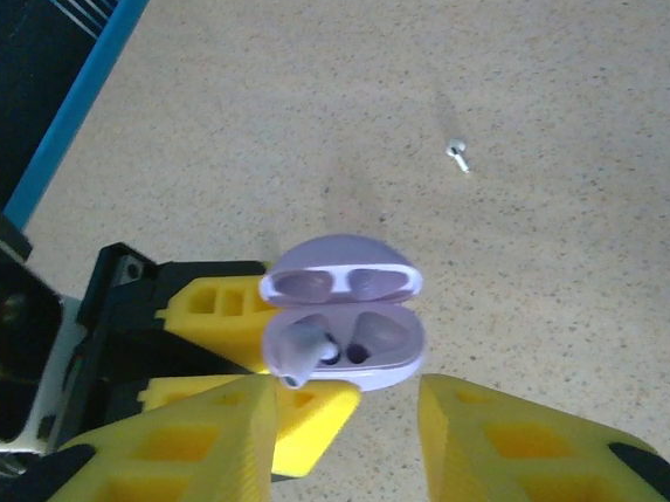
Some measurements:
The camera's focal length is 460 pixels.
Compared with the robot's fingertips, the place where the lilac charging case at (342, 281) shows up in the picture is higher.
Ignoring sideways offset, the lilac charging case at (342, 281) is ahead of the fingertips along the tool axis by 0.05 metres.
